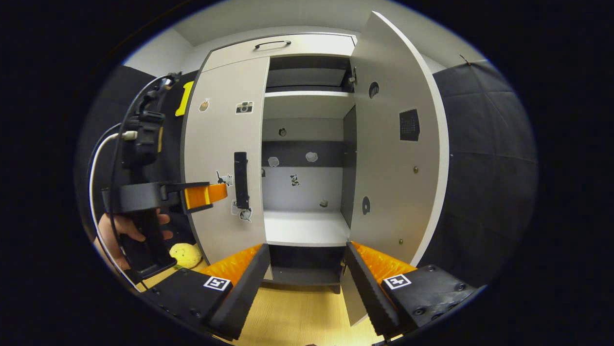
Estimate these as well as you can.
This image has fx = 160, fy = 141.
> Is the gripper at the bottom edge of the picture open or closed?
The gripper is open.
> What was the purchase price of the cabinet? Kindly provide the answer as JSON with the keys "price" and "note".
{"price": null, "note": "The purchase price of the cabinet cannot be determined from the photo."}
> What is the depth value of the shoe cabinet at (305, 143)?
~63.2 centimeters
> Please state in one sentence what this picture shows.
The picture is a fisheye view of a pale cabinet with one door standing open to reveal its shelves, with gripper jaws at the bottom and a hand holding another device on the left.
